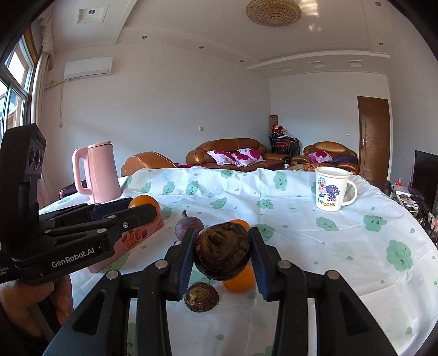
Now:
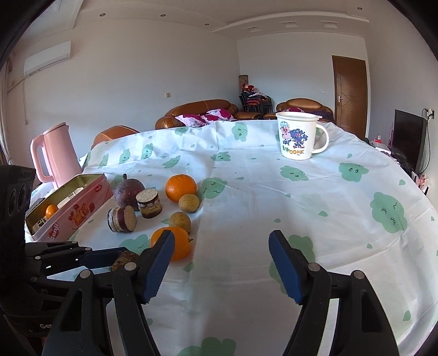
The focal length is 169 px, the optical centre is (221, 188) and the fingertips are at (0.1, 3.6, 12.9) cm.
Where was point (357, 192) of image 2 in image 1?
[376, 240]
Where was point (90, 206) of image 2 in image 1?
[143, 232]
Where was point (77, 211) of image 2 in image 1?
[131, 235]
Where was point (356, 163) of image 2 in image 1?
[378, 215]
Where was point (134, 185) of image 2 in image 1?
[196, 223]
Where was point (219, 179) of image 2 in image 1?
[267, 226]
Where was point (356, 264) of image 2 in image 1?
[371, 294]
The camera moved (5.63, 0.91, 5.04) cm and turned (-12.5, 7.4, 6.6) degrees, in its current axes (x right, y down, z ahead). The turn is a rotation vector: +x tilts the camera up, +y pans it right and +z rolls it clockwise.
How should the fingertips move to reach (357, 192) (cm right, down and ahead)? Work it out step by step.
In image 1: (376, 240)
Lens distortion: too large to triangulate
Estimated depth ≈ 19.1 cm
Right of the camera ≈ 20.4 cm
Down from the camera ≈ 0.5 cm
Offset = (right, down, depth) - fingertips = (20.4, 0.5, 19.1) - (0.1, 3.6, 12.9) = (20.3, -3.1, 6.2) cm
Is that point where the fingertips would close? no
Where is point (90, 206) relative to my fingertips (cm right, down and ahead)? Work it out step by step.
In image 1: (143, 232)
Lens distortion: too large to triangulate
Estimated depth ≈ 23.6 cm
Right of the camera ≈ -23.7 cm
Down from the camera ≈ 3.2 cm
Offset = (right, down, depth) - fingertips = (-23.7, 3.2, 23.6) - (0.1, 3.6, 12.9) = (-23.8, -0.4, 10.7) cm
Is that point where the fingertips would close? no
